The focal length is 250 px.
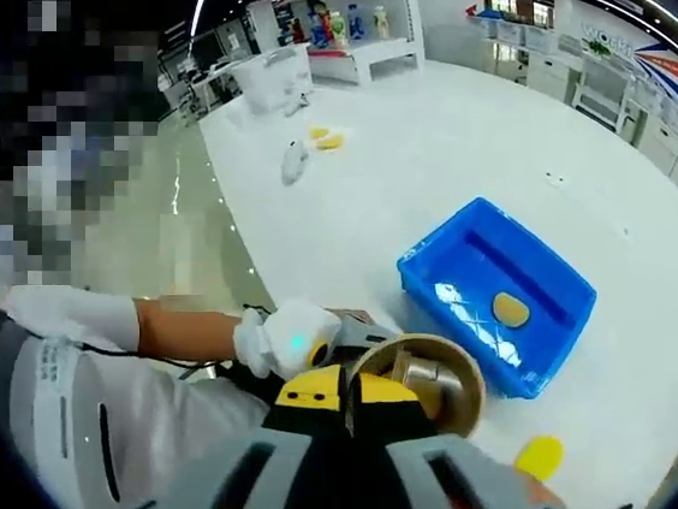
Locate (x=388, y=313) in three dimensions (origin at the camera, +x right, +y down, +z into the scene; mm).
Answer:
(68, 81, 336)

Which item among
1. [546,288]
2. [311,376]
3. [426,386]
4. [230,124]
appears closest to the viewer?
[311,376]

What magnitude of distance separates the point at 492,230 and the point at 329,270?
25.5 centimetres

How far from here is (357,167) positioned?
0.53 metres

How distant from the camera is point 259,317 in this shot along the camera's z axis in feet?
0.69

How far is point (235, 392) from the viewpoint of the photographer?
348 millimetres

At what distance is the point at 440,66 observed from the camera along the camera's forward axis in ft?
2.89

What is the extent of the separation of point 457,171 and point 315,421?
509mm

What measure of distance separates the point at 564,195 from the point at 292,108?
90.2 centimetres

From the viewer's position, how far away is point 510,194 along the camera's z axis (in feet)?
1.28

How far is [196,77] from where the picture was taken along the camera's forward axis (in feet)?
12.96

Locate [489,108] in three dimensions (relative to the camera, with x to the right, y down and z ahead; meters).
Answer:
(0.458, -0.447, 0.581)

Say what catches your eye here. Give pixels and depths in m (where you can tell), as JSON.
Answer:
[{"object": "white table", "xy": [436, 161], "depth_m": 0.483}, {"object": "yellow lid", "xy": [539, 456]}, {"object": "blue box", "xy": [497, 300], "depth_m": 0.288}]

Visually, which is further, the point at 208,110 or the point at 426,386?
the point at 208,110

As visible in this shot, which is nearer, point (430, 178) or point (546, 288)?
point (546, 288)

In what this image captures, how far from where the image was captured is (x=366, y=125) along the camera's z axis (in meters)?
0.63

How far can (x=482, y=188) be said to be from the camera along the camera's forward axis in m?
0.41

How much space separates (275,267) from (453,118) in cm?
59.7
